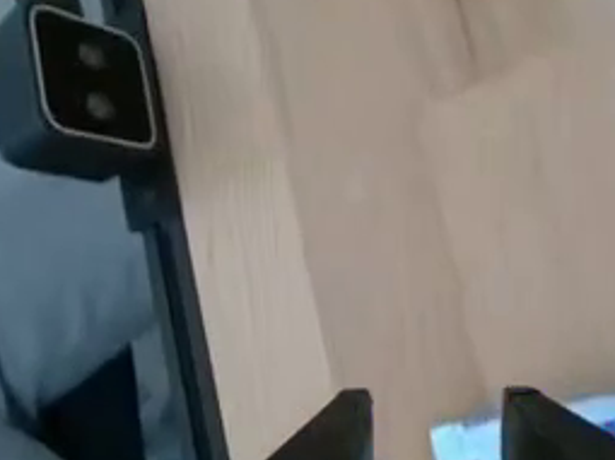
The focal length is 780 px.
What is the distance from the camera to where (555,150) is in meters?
0.20

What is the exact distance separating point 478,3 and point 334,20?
47 millimetres

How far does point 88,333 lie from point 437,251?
48.5 centimetres

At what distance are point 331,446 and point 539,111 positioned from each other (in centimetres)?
14.8

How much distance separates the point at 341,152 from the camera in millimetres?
239

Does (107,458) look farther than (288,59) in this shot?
Yes

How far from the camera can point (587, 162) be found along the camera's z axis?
199 mm

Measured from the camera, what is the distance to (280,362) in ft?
0.80

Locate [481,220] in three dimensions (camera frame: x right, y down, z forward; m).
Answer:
(0.048, -0.003, 0.213)

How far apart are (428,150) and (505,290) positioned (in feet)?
0.15

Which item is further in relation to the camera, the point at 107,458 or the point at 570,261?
the point at 107,458

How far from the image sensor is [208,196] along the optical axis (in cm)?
26.6

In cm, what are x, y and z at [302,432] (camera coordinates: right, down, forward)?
(0.0, 2.3, 8.9)

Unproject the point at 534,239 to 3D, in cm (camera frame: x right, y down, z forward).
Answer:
(6.0, 0.3, 20.4)

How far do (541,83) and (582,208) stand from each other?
36 mm

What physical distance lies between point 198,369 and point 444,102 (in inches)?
4.69

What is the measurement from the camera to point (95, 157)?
0.25 meters

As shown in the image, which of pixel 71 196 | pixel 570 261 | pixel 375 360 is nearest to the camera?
pixel 570 261

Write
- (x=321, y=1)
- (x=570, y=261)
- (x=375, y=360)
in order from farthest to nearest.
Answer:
(x=321, y=1) > (x=375, y=360) > (x=570, y=261)

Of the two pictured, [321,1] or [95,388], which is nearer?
[321,1]

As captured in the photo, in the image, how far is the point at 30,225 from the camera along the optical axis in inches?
25.45

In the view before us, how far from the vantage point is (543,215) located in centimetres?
20.3

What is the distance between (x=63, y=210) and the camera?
0.64m
